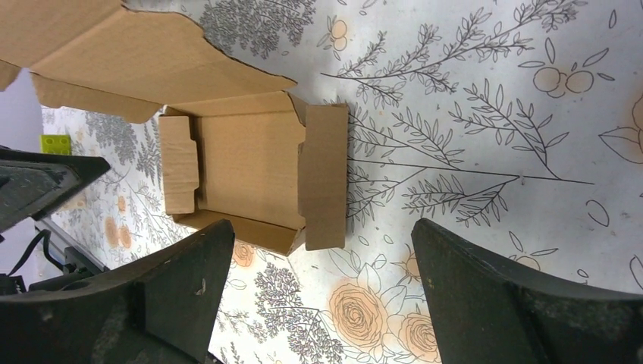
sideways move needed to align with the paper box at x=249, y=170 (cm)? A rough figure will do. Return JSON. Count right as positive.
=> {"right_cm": -5}
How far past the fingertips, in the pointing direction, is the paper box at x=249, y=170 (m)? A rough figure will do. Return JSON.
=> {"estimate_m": 0.08}
